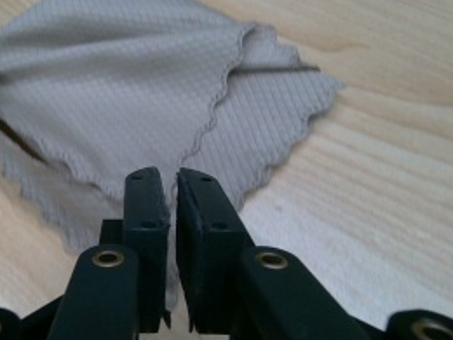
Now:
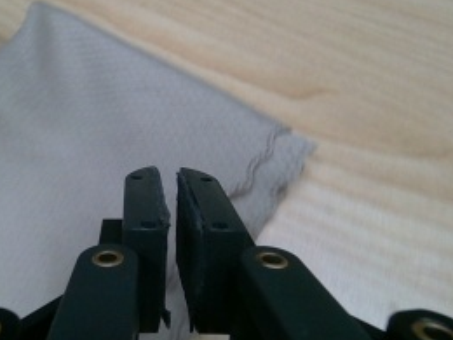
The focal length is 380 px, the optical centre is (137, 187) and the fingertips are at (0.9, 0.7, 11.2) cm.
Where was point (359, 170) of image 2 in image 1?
[383, 115]
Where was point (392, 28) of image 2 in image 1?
out of view
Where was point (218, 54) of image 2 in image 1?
[255, 11]
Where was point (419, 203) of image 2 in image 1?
[439, 143]
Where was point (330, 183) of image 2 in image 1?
[354, 125]
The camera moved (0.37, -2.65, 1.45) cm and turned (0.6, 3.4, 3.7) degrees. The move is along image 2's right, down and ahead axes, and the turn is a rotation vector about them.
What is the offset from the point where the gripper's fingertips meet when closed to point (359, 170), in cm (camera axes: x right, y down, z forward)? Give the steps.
Match in image 1: (383, 115)
Lens distortion: small
Corrected for the turn = (383, 115) rotated by (-0.6, -3.4, -3.7) degrees = (347, 107)
Shift in y = 107 − 170 = -63 px
Pixels from centre = 107 − 187 = -80 px
Depth = (focal length × move down − pixels from centre × move ahead) ÷ shift = (380 × (-2.65) − (-80) × 1.45) ÷ (-63) = (-1007 − (-116)) ÷ (-63) = -891 ÷ (-63) = 14.1 cm
Right of the camera = (x − centre x) × depth ÷ focal length = (359 − 137) × 14.1 ÷ 380 = 8.2 cm
Down from the camera = (y − centre y) × depth ÷ focal length = (170 − 187) × 14.1 ÷ 380 = -0.6 cm
From the fingertips = (right, down, depth) − fingertips = (8.2, -0.6, 14.1) − (0.9, 0.7, 11.2) = (7.3, -1.3, 2.9) cm
Would the fingertips close on that exact spot? no
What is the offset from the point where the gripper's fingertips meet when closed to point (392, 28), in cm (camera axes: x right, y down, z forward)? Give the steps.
Match in image 1: out of view, so can't triangulate
Estimated depth ≈ 17.2 cm
Right of the camera ≈ 11.7 cm
Down from the camera ≈ -7.3 cm
From the fingertips = (right, down, depth) − fingertips = (11.7, -7.3, 17.2) − (0.9, 0.7, 11.2) = (10.8, -8.0, 6.0) cm
Would the fingertips close on that exact spot? no
